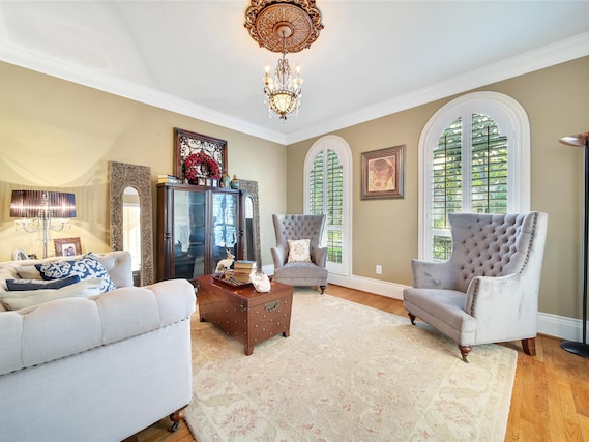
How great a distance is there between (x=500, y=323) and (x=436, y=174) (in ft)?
6.21

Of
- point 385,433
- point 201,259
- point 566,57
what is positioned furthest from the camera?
point 201,259

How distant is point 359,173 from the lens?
4.01m

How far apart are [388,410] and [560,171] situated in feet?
9.18

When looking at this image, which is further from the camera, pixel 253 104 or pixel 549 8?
pixel 253 104

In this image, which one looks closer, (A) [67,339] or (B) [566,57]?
(A) [67,339]

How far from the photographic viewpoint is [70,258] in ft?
6.65

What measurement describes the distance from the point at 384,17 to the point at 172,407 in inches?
125

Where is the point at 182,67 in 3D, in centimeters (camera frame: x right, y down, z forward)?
(-128, -175, 281)

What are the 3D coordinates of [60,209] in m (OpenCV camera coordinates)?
(-2.19, -0.11, 2.29)

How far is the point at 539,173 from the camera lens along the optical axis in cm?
256

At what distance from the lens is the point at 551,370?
192 centimetres

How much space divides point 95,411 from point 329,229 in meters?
3.72

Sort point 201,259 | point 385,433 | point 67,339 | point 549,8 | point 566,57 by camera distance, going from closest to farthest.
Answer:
point 67,339 → point 385,433 → point 549,8 → point 566,57 → point 201,259

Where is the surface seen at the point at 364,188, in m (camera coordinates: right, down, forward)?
(1.12, -0.51, 3.94)

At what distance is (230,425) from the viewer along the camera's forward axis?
1.38 meters

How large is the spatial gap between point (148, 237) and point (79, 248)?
2.30ft

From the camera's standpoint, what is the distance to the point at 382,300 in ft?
11.4

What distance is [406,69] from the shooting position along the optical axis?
2868mm

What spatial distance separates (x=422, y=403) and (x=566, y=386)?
43.2 inches

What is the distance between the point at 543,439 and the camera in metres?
1.33

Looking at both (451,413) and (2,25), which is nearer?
(451,413)

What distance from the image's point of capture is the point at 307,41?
226cm
